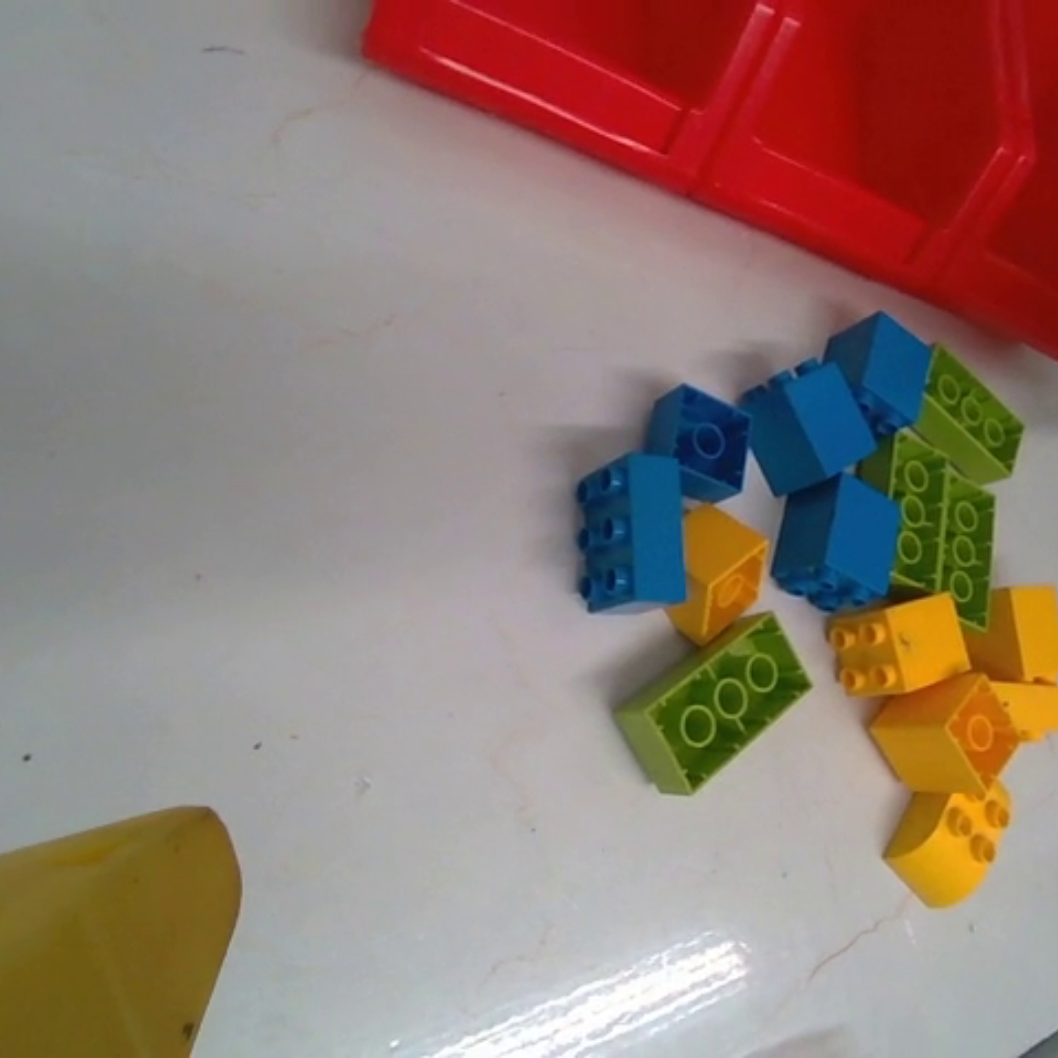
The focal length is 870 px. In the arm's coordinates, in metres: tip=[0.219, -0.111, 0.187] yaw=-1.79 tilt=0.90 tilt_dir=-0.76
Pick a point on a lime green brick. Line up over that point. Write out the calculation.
Lime green brick: at (902, 468)
Spot straight below the gripper: (324, 812)
Error right in the image ~ 0.209 m
Error up in the image ~ 0.129 m
Image right, in the arm's axes = (cos(yaw), sin(yaw)) = (cos(-1.79), sin(-1.79)) = (-0.217, -0.976)
Image up, in the arm's axes = (-sin(yaw), cos(yaw)) = (0.976, -0.217)
Move = error right * image right + error up * image up = 0.209 * (-0.217, -0.976) + 0.129 * (0.976, -0.217) = (0.081, -0.232) m
Target = tip + move = (0.219, -0.111) + (0.081, -0.232) = (0.300, -0.343) m
Distance to move = sqrt(0.081**2 + (-0.232)**2) = 0.246 m
Lined up already (within 0.02 m)? 0.246 >= 0.02, so no
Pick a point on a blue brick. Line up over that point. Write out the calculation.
Blue brick: at (633, 519)
Spot straight below the gripper: (324, 812)
Error right in the image ~ 0.078 m
Error up in the image ~ 0.086 m
Image right, in the arm's axes = (cos(yaw), sin(yaw)) = (cos(-1.79), sin(-1.79)) = (-0.217, -0.976)
Image up, in the arm's axes = (-sin(yaw), cos(yaw)) = (0.976, -0.217)
Move = error right * image right + error up * image up = 0.078 * (-0.217, -0.976) + 0.086 * (0.976, -0.217) = (0.067, -0.095) m
Target = tip + move = (0.219, -0.111) + (0.067, -0.095) = (0.286, -0.206) m
Distance to move = sqrt(0.067**2 + (-0.095)**2) = 0.116 m
Lined up already (within 0.02 m)? 0.116 >= 0.02, so no
